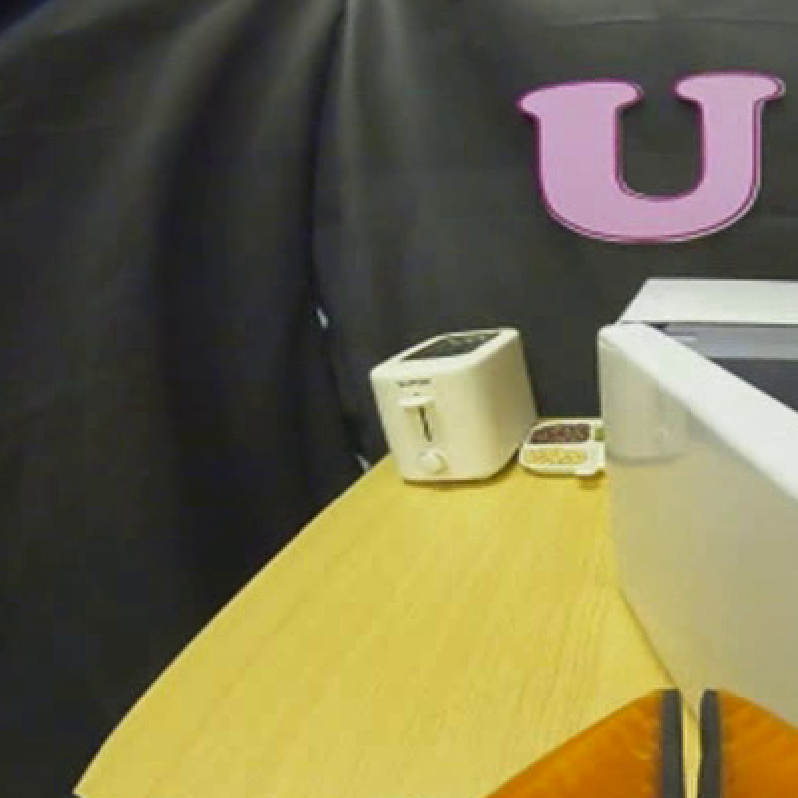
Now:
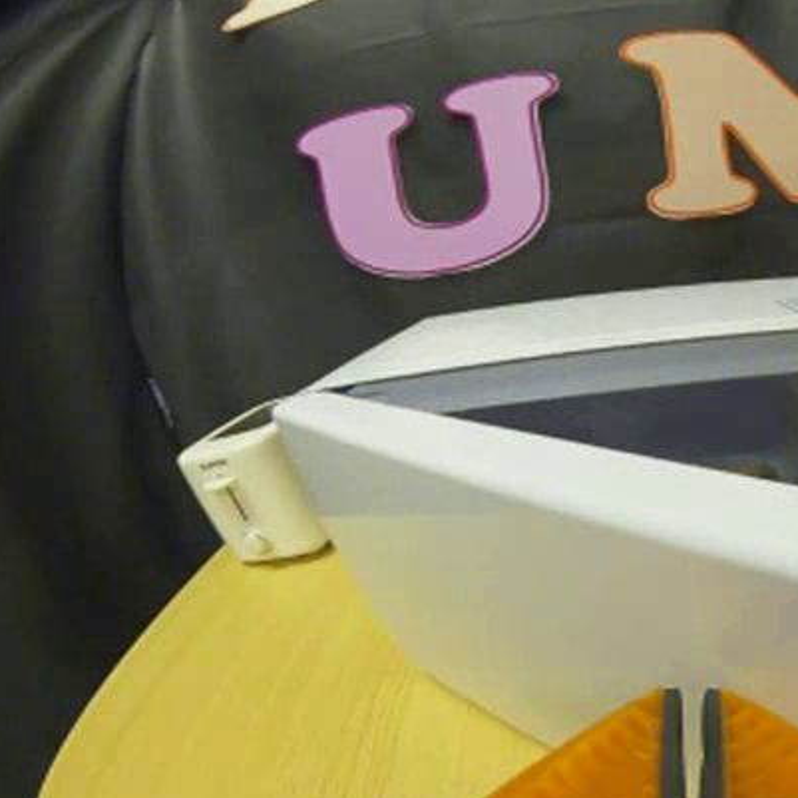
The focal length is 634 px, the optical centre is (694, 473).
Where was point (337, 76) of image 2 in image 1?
[565, 44]
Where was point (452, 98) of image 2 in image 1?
[682, 84]
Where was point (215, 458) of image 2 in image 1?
[417, 377]
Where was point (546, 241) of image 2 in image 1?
[746, 227]
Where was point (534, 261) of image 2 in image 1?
[731, 243]
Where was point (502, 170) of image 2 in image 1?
[719, 157]
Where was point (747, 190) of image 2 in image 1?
out of view
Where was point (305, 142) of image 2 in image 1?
[528, 101]
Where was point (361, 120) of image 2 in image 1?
[588, 90]
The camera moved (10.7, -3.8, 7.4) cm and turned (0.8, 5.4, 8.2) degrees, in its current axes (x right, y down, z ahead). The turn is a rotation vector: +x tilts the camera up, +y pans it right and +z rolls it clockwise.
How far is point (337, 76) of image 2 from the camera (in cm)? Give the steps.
In image 1: (565, 44)
Lens distortion: too large to triangulate
Estimated depth ~ 46.8 cm
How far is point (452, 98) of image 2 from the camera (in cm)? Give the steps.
In image 1: (682, 84)
Lens distortion: too large to triangulate
Estimated depth ~ 51.1 cm
